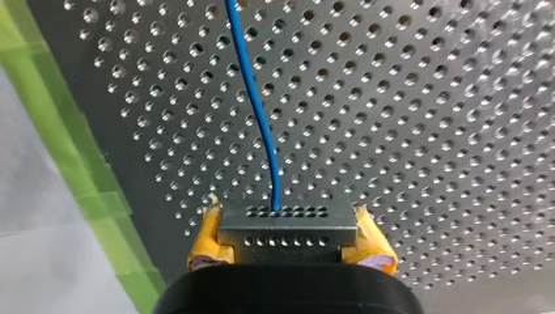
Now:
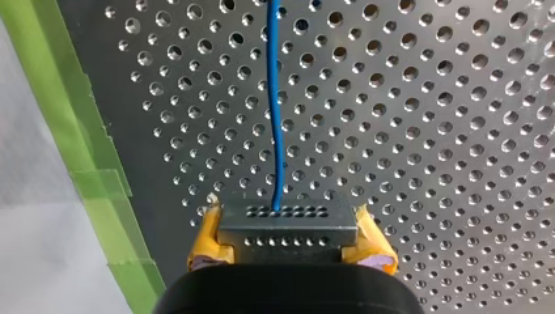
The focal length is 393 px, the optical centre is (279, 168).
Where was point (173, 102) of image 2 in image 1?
[160, 131]
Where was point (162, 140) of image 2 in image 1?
[153, 163]
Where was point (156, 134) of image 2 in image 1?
[147, 158]
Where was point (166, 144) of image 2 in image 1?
[157, 166]
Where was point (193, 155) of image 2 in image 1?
[181, 173]
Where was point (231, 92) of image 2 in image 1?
[208, 118]
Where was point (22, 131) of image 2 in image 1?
[31, 166]
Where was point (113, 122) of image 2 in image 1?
[109, 151]
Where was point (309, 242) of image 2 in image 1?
moved
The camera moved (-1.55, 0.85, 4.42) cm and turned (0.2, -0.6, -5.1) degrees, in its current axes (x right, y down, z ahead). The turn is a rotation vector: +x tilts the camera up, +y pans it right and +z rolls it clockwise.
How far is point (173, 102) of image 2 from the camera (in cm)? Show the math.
Same point in image 1: (160, 131)
Lens distortion: small
Without the rotation = (160, 131) rotated by (-0.2, 0.6, 5.1) degrees = (168, 122)
Shift in y = 122 - 102 = 20 px
Pixels from centre = 122 - 168 = -46 px
Depth = (focal length * move down - pixels from centre * move ahead) / shift = (393 * 0.85 - (-46) * 4.42) / 20 = (334.05 - (-203.32)) / 20 = 537.37 / 20 = 26.9 cm
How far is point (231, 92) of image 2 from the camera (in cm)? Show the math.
Same point in image 1: (208, 118)
Lens distortion: small
Without the rotation = (208, 118) rotated by (-0.2, 0.6, 5.1) degrees = (217, 114)
Shift in y = 114 - 92 = 22 px
Pixels from centre = 114 - 168 = -54 px
Depth = (focal length * move down - pixels from centre * move ahead) / shift = (393 * 0.85 - (-54) * 4.42) / 22 = (334.05 - (-238.68)) / 22 = 572.73 / 22 = 26.0 cm
